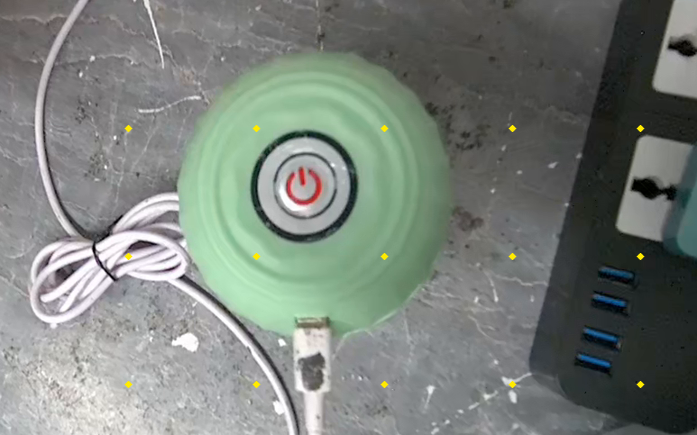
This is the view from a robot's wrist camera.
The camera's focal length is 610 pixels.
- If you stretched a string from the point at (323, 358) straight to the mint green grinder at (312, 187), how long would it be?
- approx. 1.7 in
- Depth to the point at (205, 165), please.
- approx. 6.8 in
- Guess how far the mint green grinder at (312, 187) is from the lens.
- approx. 6.8 in
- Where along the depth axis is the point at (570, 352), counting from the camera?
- approx. 9.9 in
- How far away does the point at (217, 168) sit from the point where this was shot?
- approx. 6.8 in
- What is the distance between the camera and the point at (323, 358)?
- approx. 6.7 in
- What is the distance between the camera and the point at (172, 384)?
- approx. 11.0 in
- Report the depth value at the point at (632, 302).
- approx. 9.9 in
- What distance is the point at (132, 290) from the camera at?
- approx. 11.1 in
